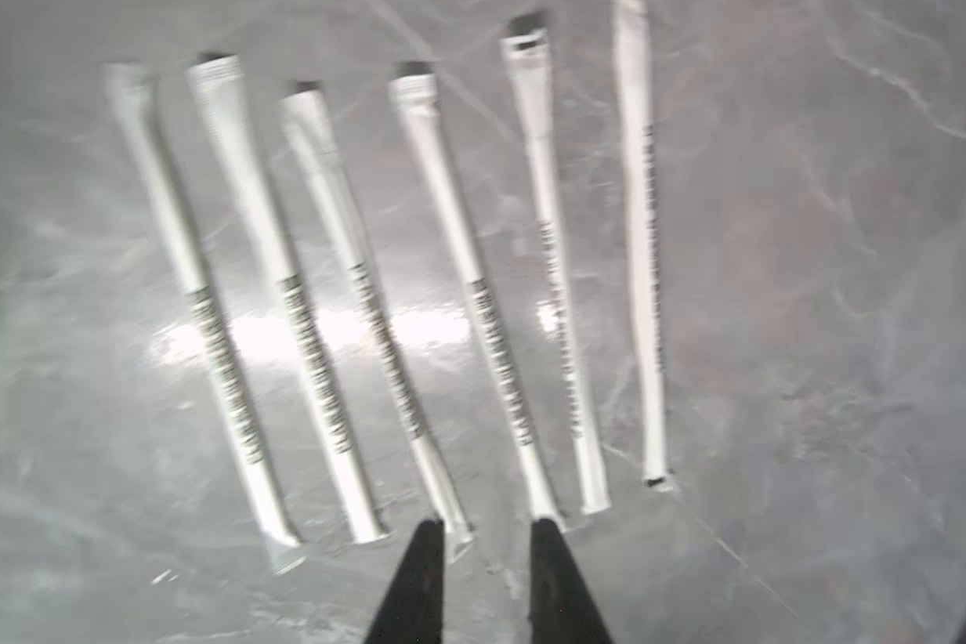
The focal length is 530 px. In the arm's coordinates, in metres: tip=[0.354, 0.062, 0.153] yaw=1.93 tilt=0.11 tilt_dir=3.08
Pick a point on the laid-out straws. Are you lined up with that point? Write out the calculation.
Laid-out straws: pixel (297, 321)
Where the gripper would land: (459, 252)
Offset right in the picture ≈ -0.072 m
Offset up in the picture ≈ -0.030 m
Picture right, in the arm's axes = (cos(yaw), sin(yaw)) = (cos(1.93), sin(1.93)) = (-0.352, 0.936)
Picture up, in the arm's axes = (-sin(yaw), cos(yaw)) = (-0.936, -0.352)
Move = offset right × picture right + offset up × picture up = -0.072 × (-0.352, 0.936) + (-0.030) × (-0.936, -0.352) = (0.053, -0.057) m
New position = tip + move = (0.354, 0.062) + (0.053, -0.057) = (0.407, 0.005) m
Length of the move = √(0.053² + (-0.057)²) = 0.078 m
Lined up (within 0.02 m)? 0.078 ≥ 0.02, so no
